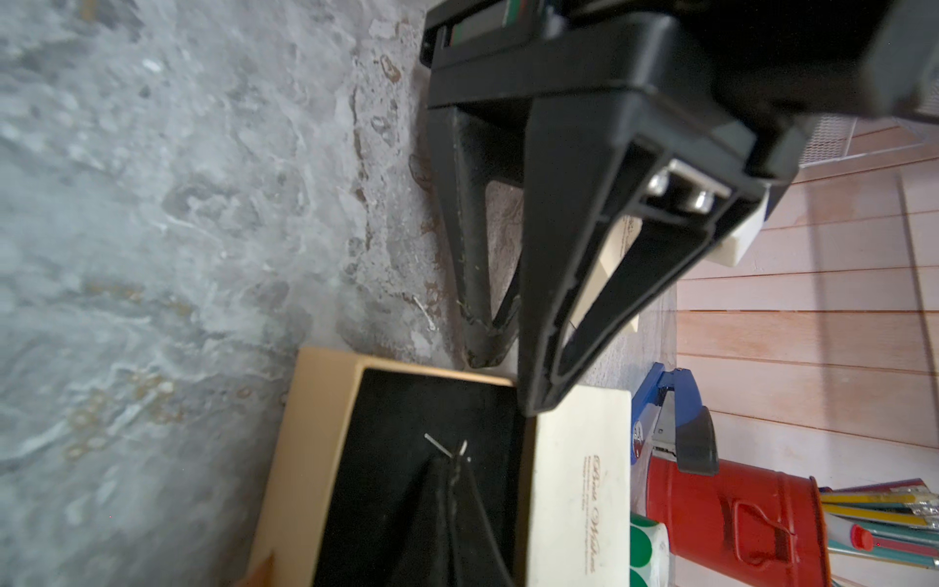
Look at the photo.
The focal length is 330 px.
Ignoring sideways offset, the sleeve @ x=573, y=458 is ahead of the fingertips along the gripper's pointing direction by 22mm.
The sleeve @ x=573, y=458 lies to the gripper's right.
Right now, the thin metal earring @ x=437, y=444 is 10mm from the gripper tips.
